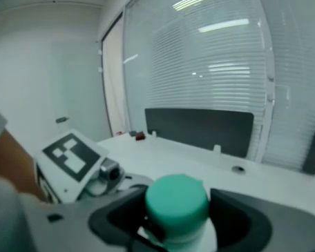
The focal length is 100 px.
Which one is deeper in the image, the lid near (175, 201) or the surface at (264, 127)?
The surface at (264, 127).

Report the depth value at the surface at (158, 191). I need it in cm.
Approximately 7.5 cm.

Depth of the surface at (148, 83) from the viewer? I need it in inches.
Approximately 34.6 in.

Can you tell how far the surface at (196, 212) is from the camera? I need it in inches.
Approximately 2.1 in.

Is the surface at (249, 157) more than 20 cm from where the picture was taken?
Yes.

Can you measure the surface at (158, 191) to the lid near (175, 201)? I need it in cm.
Approximately 1.7 cm.

